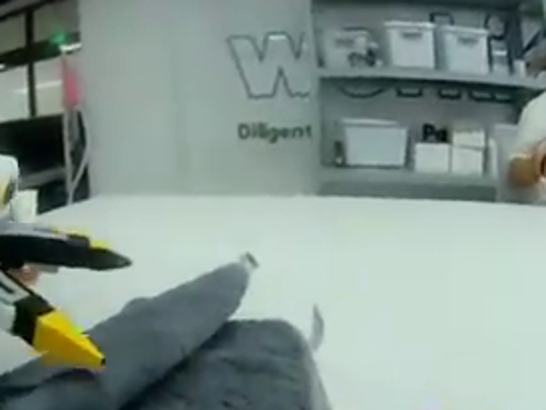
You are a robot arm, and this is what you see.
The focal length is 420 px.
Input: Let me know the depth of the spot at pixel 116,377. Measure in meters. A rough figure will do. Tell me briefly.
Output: Maybe 0.27 meters.
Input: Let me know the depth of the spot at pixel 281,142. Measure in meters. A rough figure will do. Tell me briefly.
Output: Maybe 2.98 meters.
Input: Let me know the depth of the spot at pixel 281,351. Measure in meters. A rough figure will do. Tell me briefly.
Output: Maybe 0.38 meters.
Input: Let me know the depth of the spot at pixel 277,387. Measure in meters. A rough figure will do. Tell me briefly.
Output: Maybe 0.33 meters.
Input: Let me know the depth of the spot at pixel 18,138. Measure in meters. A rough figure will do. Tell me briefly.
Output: Maybe 3.40 meters.
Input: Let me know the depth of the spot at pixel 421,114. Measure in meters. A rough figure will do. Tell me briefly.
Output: Maybe 2.77 meters.
